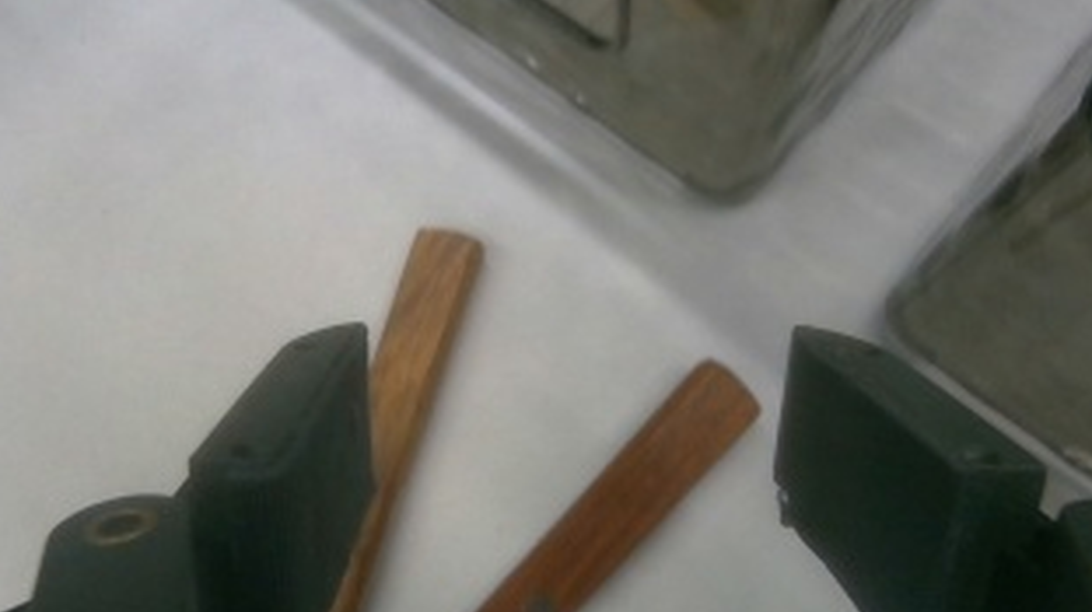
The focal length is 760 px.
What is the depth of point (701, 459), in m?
0.152
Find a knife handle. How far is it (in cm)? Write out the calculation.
Location: (705, 414)
Edges: (539, 540), (594, 589)
Apparent span = √((594 − 539)² + (589 − 540)²) = 74 px
Actual span ≈ 1.4 cm
Depth = focal length × actual span ÷ apparent span = 760 × 1.4 ÷ 74 = 14.4 cm
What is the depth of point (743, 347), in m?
0.168
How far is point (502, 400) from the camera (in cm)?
17.1
